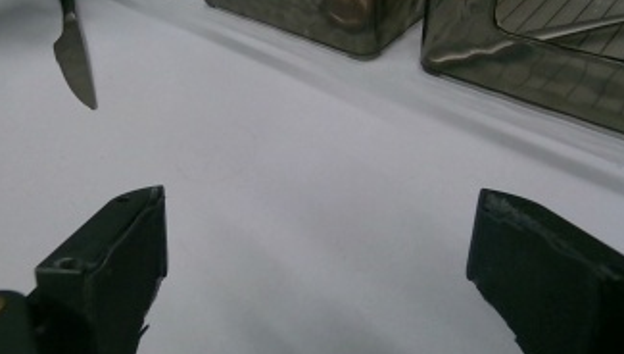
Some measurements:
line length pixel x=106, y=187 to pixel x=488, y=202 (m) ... 0.163
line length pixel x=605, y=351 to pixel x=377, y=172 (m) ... 0.115
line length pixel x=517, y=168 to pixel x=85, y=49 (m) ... 0.274
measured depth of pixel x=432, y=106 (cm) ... 20.2
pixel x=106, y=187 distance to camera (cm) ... 18.7
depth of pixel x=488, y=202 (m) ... 0.093
